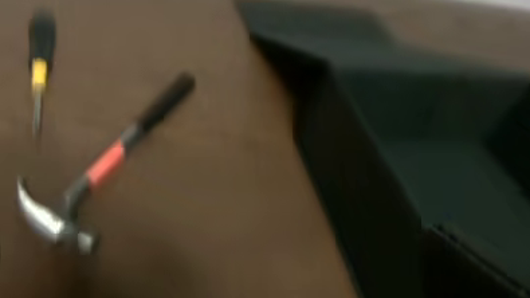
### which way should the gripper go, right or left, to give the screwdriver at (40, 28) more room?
Right

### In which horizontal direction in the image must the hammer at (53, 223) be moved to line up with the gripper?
Right

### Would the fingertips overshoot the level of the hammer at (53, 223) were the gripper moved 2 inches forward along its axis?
No

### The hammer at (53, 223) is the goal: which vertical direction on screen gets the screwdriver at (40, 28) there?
Down

